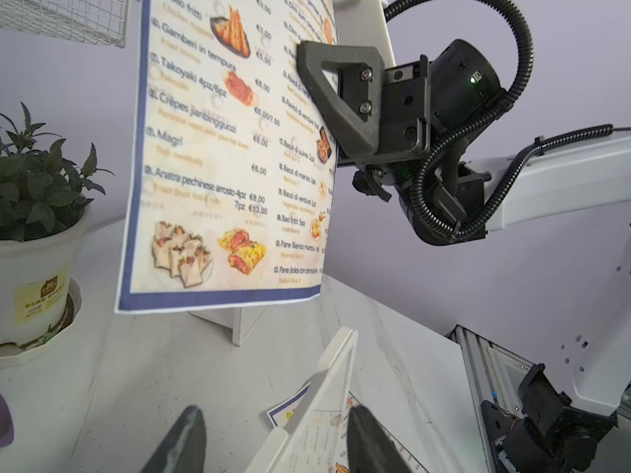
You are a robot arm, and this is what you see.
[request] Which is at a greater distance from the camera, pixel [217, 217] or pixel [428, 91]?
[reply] pixel [428, 91]
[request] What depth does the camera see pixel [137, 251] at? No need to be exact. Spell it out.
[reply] four inches
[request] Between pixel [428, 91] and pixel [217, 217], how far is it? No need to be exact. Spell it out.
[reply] seven inches
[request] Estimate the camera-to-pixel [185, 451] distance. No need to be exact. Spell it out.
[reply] three inches
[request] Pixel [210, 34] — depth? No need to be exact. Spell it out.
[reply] five inches
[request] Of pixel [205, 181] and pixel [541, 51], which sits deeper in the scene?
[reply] pixel [541, 51]
